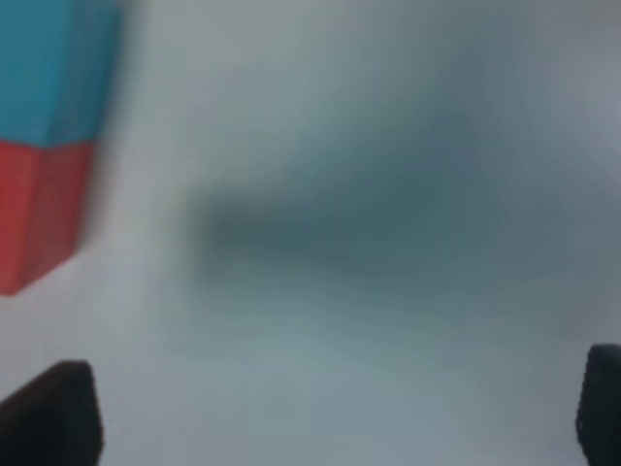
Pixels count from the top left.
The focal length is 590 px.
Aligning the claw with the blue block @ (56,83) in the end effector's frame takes 7 centimeters left and 5 centimeters up.
